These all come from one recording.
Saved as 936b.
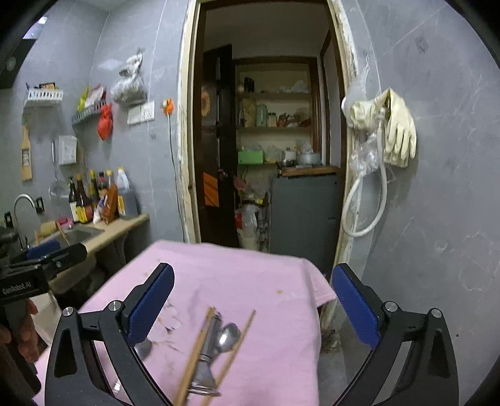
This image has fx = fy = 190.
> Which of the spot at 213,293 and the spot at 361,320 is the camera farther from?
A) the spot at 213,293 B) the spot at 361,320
A
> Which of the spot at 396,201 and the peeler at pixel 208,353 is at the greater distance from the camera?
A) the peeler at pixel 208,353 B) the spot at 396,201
B
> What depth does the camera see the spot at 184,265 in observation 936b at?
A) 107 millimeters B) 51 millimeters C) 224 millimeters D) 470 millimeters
D
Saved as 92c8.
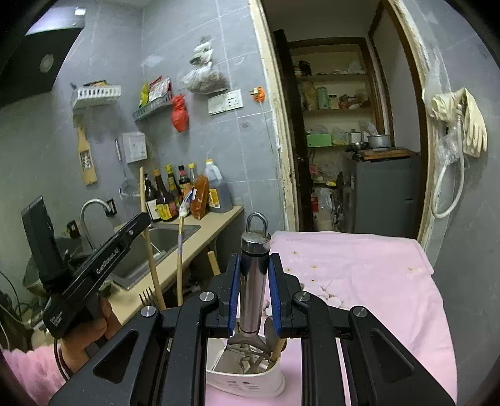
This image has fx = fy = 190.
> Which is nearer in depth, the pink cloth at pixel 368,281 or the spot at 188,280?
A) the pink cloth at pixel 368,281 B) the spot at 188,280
A
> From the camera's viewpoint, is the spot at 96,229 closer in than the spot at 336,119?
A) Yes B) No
A
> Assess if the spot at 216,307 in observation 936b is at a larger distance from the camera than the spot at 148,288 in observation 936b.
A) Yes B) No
A
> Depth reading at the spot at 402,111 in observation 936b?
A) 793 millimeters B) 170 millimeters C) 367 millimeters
C
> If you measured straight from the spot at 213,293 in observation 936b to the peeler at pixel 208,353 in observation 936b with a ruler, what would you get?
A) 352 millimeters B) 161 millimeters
B
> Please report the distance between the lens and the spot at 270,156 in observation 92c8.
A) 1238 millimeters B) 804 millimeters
B
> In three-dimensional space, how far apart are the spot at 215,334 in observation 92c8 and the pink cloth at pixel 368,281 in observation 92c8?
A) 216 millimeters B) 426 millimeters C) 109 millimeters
B
